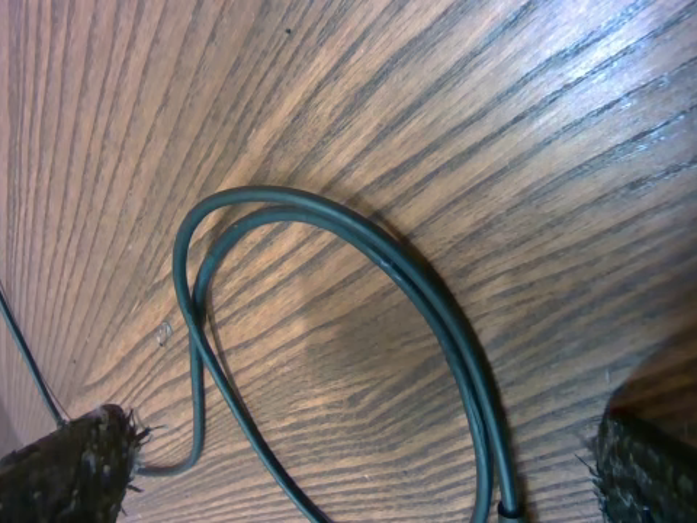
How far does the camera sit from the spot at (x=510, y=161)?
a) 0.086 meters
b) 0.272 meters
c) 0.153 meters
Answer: a
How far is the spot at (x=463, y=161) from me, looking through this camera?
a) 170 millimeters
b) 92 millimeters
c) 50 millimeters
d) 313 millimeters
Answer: b
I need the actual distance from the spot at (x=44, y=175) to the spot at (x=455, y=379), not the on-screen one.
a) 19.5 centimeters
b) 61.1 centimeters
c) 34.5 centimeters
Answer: a
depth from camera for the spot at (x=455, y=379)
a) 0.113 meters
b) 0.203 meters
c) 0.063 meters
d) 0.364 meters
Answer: a
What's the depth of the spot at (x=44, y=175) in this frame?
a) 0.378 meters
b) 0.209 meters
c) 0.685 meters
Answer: b
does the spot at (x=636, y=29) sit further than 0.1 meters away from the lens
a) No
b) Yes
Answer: a
